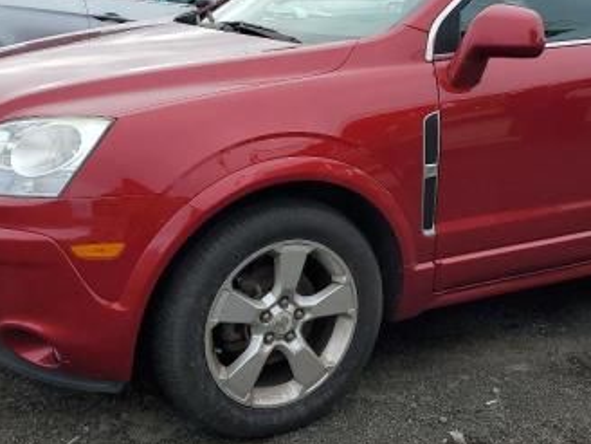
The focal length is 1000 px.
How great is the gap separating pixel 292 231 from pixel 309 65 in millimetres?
559

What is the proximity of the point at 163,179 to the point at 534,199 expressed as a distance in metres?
1.48

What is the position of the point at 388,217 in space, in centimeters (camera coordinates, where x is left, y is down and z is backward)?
(-31, -2, -331)

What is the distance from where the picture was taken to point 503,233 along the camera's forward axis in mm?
3631

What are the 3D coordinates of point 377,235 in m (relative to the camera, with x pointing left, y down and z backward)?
(-0.28, 0.05, -3.42)

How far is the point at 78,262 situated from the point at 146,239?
199 mm

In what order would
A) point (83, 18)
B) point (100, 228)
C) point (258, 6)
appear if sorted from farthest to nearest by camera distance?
point (83, 18) → point (258, 6) → point (100, 228)

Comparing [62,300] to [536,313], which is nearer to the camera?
[62,300]

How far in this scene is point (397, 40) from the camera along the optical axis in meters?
3.39

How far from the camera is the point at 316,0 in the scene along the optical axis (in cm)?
398

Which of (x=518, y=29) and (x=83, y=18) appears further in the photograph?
(x=83, y=18)

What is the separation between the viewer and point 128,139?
9.55ft

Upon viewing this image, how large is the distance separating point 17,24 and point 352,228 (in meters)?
5.76

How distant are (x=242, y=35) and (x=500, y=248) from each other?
1257 mm

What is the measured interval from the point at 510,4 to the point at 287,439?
169cm

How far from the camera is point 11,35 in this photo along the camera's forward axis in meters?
8.22

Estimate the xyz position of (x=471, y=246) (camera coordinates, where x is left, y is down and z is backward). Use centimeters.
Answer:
(-64, 9, -357)

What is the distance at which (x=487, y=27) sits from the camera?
3.21 metres

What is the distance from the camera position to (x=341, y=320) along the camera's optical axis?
131 inches

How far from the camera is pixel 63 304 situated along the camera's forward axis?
2.93 m

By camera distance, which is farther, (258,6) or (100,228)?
(258,6)

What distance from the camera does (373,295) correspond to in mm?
3324

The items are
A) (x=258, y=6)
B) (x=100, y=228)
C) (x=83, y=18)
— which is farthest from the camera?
(x=83, y=18)
